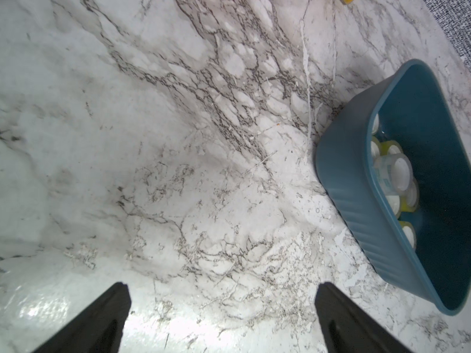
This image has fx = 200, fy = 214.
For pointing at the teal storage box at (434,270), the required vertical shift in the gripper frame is down.
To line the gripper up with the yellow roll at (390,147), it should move 21.8 centimeters to the right and 0.9 centimeters up.
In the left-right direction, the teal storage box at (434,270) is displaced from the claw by 27.4 centimeters to the right.
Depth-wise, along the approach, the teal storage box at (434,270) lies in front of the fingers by 11.3 centimeters.
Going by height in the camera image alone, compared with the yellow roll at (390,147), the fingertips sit lower.
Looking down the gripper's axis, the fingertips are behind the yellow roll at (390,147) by 17.9 centimeters.
